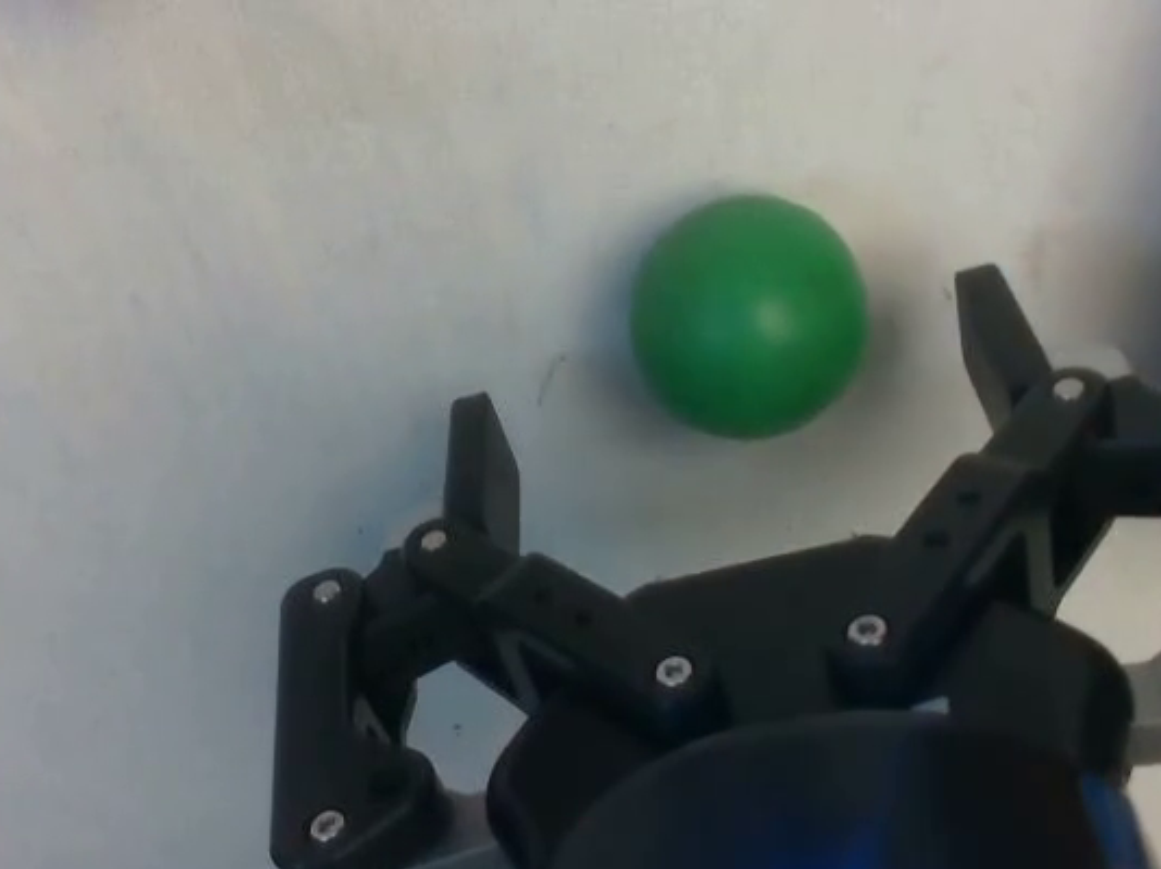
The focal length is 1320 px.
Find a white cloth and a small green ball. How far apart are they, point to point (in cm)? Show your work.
White cloth: pixel (127, 261), depth ≈ 25.8 cm
Small green ball: pixel (748, 313), depth ≈ 22.8 cm
Offset across the image ≈ 11.7 cm
Depth offset = 25.8 - 22.8 = 3.0 cm
Distance = √(offset across the image² + depth offset²) = √(11.7² + 3.0²) = 12.1 cm
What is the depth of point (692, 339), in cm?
23.2
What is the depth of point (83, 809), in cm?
34.6
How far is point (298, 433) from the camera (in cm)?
28.1
